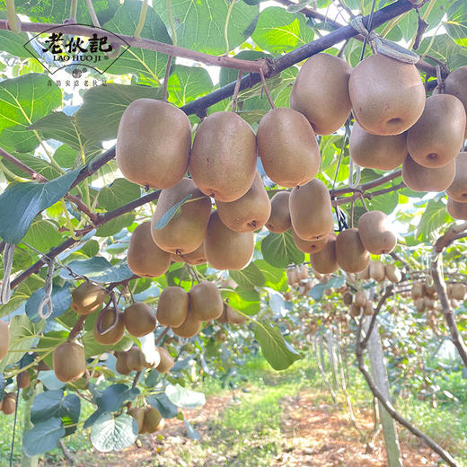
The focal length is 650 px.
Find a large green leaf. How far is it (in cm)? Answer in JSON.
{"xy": [275, 347], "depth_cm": 103.3}
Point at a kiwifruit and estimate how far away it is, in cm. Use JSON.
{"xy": [154, 143], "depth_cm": 53.6}
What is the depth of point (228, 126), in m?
0.539
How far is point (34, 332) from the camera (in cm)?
93.9
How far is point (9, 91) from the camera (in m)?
0.688
